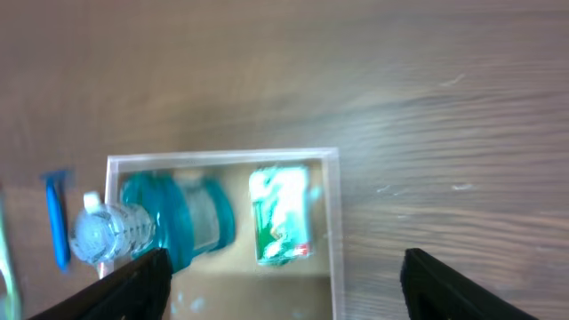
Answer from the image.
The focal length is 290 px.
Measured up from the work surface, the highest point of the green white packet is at 3cm.
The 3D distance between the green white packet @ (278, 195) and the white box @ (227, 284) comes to 12cm.
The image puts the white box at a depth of 31cm.
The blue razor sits 36cm from the camera.
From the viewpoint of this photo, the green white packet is 28cm away.
